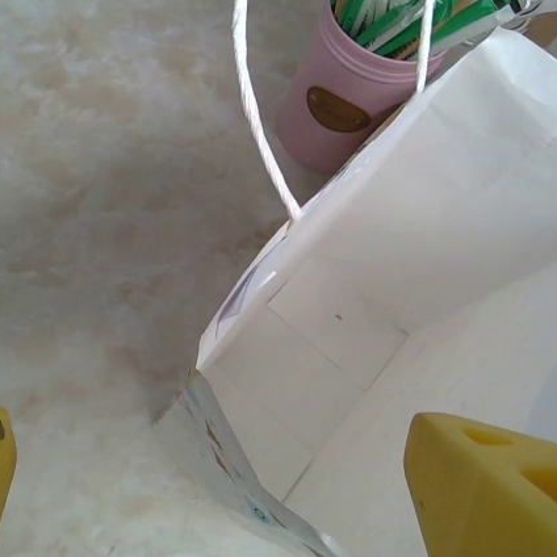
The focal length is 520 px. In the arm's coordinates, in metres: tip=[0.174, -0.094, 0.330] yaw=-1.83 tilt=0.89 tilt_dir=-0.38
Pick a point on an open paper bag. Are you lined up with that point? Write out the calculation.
Open paper bag: at (453, 216)
Spot straight below the gripper: (145, 470)
Offset right in the picture ≈ 0.179 m
Offset up in the picture ≈ 0.145 m
Picture right, in the arm's axes = (cos(yaw), sin(yaw)) = (cos(-1.83), sin(-1.83)) = (-0.256, -0.967)
Picture up, in the arm's axes = (-sin(yaw), cos(yaw)) = (0.967, -0.256)
Move = offset right * picture right + offset up * picture up = 0.179 * (-0.256, -0.967) + 0.145 * (0.967, -0.256) = (0.094, -0.210) m
New position = tip + move = (0.174, -0.094) + (0.094, -0.210) = (0.268, -0.304) m
Distance to move = sqrt(0.094^2 + (-0.210)^2) = 0.230 m
Lined up (within 0.02 m)? 0.230 >= 0.02, so no
